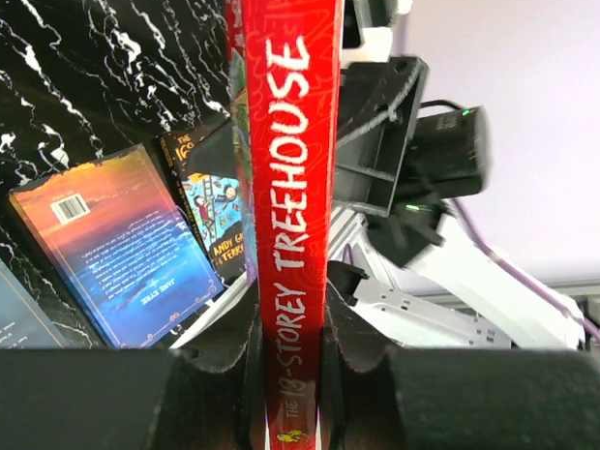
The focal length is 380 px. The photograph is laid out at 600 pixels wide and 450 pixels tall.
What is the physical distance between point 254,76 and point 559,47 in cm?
61.6

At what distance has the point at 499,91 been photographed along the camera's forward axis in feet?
1.893

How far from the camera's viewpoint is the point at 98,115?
0.455 m

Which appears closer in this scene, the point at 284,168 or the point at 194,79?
the point at 284,168

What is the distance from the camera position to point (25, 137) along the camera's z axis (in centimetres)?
39.4

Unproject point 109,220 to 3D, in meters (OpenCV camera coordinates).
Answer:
(-0.209, -0.005, 0.413)

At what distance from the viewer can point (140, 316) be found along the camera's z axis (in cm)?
42.0

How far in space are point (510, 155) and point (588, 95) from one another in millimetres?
130

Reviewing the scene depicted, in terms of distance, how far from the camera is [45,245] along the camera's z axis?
37.0 cm

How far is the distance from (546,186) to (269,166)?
69.3 cm

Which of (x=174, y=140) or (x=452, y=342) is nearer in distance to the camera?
(x=452, y=342)

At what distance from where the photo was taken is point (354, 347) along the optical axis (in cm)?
7.3

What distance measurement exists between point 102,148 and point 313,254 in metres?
0.450

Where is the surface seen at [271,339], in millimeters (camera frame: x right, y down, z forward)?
(-7, 29, 95)

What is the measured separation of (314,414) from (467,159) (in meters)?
0.250

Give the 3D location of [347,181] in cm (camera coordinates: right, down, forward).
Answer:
(2.8, -2.6, 22.3)

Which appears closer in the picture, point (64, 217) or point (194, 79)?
point (64, 217)

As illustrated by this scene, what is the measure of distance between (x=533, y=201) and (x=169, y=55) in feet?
2.091

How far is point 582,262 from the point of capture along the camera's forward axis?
670mm

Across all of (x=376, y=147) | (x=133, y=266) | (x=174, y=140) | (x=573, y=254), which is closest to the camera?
(x=376, y=147)

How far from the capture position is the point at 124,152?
1.444ft

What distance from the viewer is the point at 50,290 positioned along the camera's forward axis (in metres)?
0.385

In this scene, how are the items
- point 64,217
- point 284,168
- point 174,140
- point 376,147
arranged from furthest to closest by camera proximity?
point 174,140, point 64,217, point 376,147, point 284,168
